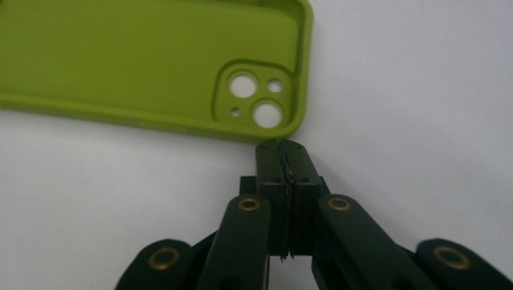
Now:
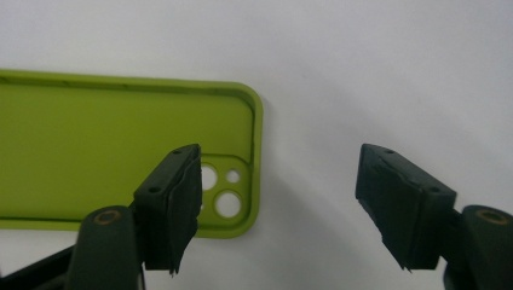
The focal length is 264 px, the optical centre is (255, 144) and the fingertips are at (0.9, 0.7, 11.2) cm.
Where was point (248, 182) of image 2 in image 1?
[292, 93]
